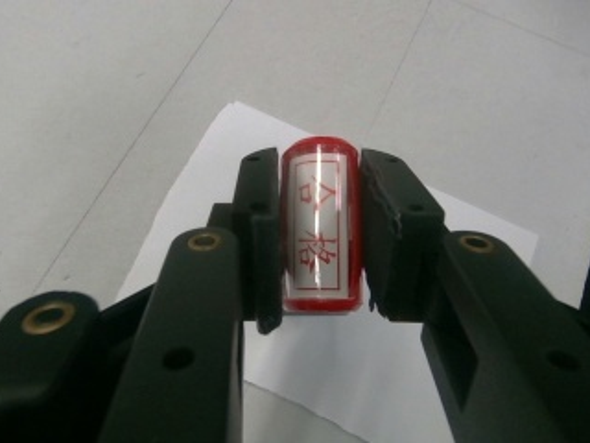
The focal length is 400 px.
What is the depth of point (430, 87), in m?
0.19
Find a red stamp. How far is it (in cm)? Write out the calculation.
Location: (321, 226)
Opposite edges: (319, 137), (322, 312)
Size in pixels = √((322 - 319)² + (312 - 137)²) = 175 px
True size ≈ 4.7 cm
Depth = focal length · true size / size in pixels = 400 · 4.7 / 175 = 10.7 cm
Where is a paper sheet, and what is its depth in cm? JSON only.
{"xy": [380, 368], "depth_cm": 15.1}
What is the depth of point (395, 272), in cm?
8.7
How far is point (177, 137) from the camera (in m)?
0.18
